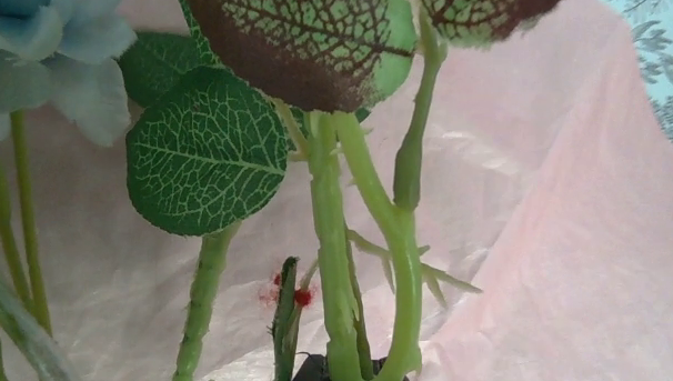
Q: Give an estimate of the distance between pixel <183, 107> and pixel <229, 314>. Use mm.
A: about 83 millimeters
Q: What is the distance between the camera and pixel <589, 106> (mm)?
A: about 218 millimeters
Q: Which is at a greater distance from the camera, pixel <640, 167> or pixel <183, 107>?
A: pixel <640, 167>
Q: If you measured straight from pixel <640, 167> to pixel <132, 277> with a ruler, what would you get (mm)?
A: about 235 millimeters
Q: Work out how far pixel <21, 138> is from the camera's viewpoint. Use mm.
A: about 138 millimeters
Q: Compare the depth of pixel <229, 314> and pixel <636, 111>. Which is farther?
A: pixel <636, 111>
